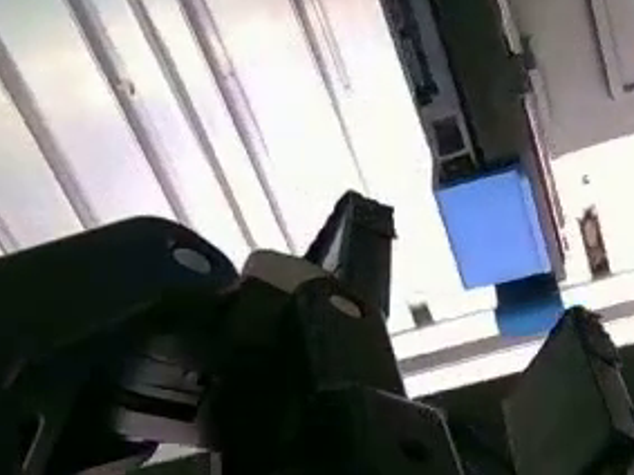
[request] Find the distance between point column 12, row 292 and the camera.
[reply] 3.7 inches
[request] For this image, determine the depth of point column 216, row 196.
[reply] 14.9 inches
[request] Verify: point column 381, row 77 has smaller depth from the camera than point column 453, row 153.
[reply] nope
